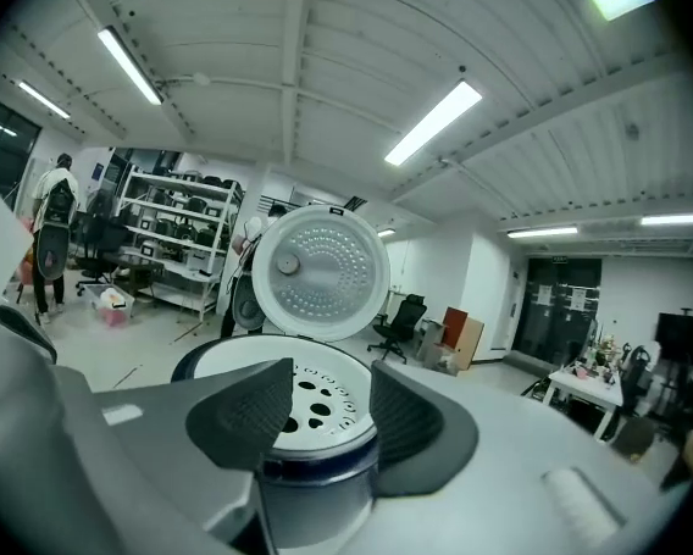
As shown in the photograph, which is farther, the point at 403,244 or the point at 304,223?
the point at 403,244

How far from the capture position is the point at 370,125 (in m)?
1.789

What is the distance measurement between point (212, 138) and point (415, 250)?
478.3 centimetres

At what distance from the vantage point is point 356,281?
1.286 feet

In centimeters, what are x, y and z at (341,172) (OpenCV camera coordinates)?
(-8.3, -189.6, 305.8)

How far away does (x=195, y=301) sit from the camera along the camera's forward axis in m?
2.123

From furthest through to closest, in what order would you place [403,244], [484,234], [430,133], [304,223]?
[403,244]
[484,234]
[430,133]
[304,223]

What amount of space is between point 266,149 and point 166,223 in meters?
2.037

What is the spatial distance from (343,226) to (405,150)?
1.780m

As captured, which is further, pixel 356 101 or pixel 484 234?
pixel 484 234

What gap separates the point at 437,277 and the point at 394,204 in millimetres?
1653

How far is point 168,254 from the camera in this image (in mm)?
2318

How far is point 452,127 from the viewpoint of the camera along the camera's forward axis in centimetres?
148.3

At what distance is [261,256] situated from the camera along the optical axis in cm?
36.6

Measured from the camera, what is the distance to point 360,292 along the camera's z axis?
1.279 ft

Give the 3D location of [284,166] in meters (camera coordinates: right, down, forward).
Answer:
(-1.037, -1.901, 2.757)

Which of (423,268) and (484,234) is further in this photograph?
(423,268)

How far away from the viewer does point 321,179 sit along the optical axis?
9.809 ft

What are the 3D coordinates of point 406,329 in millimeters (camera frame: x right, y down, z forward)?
(948, 823, 2797)

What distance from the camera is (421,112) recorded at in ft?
4.681

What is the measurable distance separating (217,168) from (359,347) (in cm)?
693.2

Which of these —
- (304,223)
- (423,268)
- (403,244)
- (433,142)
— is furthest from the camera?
(403,244)

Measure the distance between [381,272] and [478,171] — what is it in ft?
8.949
